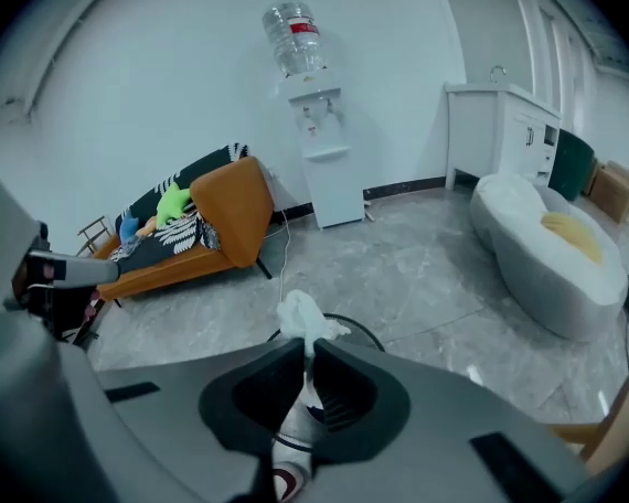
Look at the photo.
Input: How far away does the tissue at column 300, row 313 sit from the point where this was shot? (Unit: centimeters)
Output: 10.9
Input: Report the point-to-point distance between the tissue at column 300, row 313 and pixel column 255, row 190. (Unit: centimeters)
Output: 89.7
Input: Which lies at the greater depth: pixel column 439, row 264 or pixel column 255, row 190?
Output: pixel column 255, row 190
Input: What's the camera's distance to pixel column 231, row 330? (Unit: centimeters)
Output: 61.8
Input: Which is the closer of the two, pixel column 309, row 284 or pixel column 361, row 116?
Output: pixel column 309, row 284
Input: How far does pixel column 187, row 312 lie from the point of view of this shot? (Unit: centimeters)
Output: 75.0
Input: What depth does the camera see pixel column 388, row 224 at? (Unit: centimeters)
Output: 92.4
